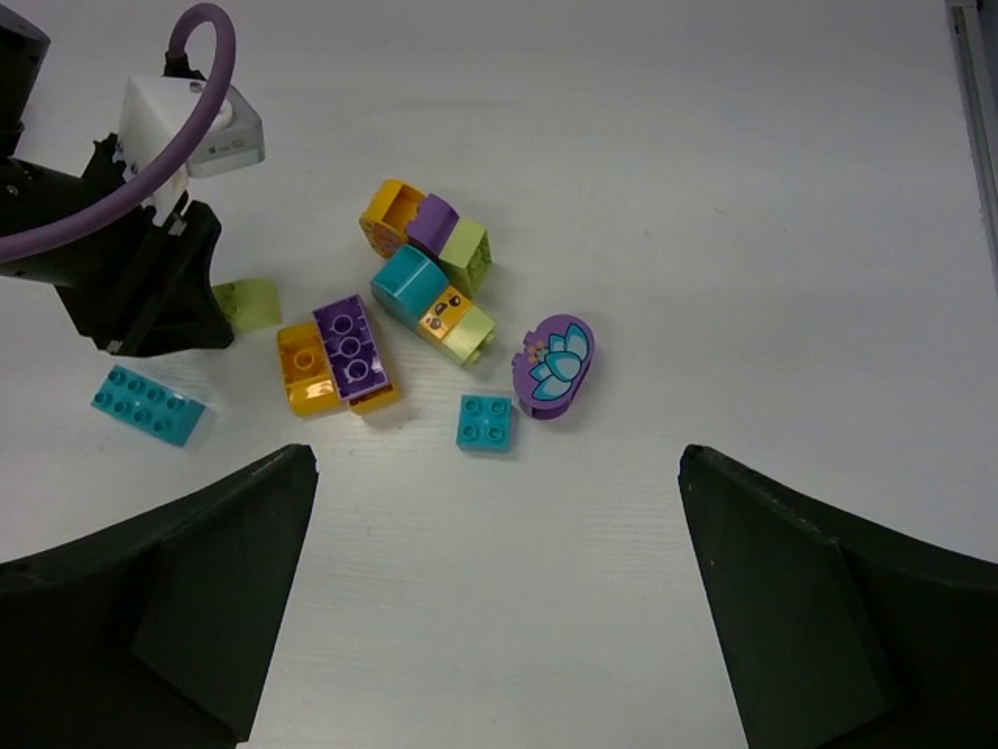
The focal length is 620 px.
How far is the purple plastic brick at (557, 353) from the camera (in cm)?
37.9
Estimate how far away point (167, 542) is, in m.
0.09
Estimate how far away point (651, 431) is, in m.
0.39
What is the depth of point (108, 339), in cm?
33.2
